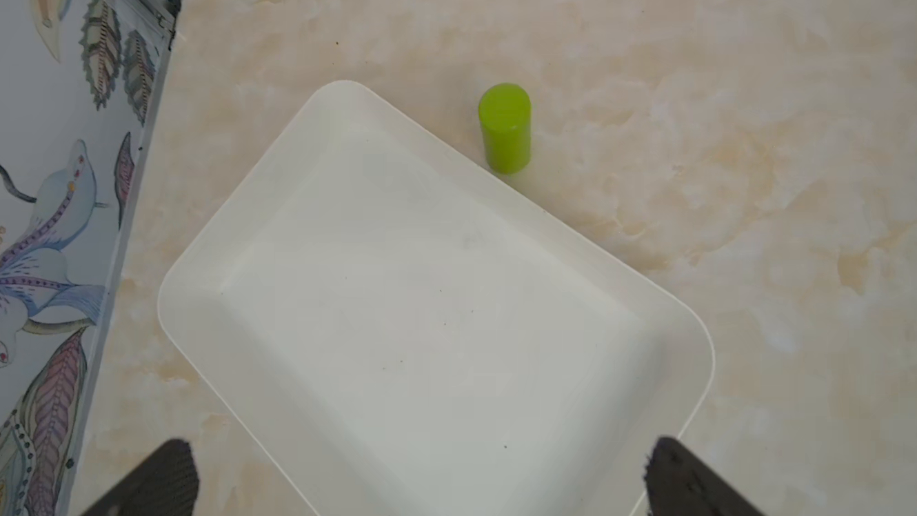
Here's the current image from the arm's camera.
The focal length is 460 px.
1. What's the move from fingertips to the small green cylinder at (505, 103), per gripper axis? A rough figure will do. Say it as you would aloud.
right forty-six millimetres, up seventeen millimetres and forward one hundred ninety-four millimetres
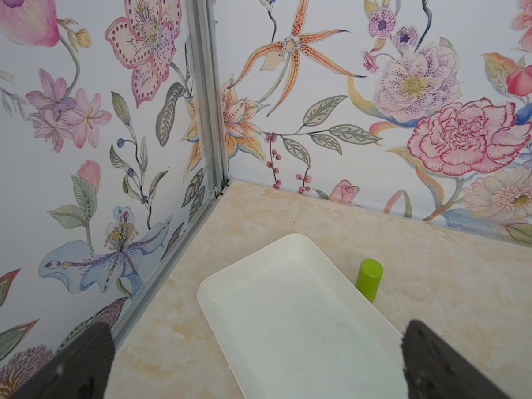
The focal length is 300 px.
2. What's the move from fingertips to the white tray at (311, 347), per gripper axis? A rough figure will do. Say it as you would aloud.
right sixty-seven millimetres, down two hundred sixty-nine millimetres and forward one hundred seventy-nine millimetres
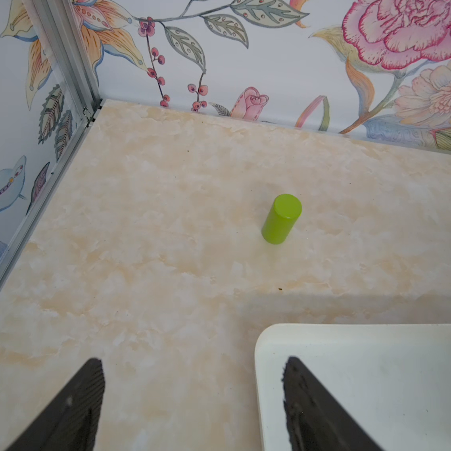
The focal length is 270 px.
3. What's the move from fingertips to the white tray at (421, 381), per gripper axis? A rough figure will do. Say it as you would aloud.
right two hundred eleven millimetres, down one hundred forty-eight millimetres and forward ninety-six millimetres
